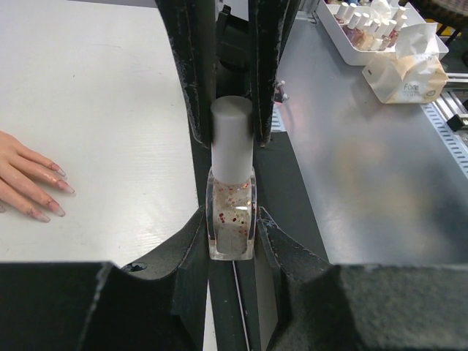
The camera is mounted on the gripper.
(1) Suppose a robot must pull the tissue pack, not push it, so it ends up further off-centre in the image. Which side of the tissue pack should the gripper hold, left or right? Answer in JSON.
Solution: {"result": "right"}
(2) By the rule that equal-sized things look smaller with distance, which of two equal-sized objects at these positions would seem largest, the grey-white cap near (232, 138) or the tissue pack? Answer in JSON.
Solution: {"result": "the grey-white cap"}
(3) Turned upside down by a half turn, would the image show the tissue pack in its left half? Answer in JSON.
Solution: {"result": "yes"}
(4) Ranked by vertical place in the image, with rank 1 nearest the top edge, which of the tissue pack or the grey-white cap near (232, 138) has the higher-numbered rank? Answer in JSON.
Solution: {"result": "the grey-white cap"}
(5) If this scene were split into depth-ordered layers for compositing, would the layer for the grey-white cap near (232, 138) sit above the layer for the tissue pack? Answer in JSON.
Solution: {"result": "yes"}
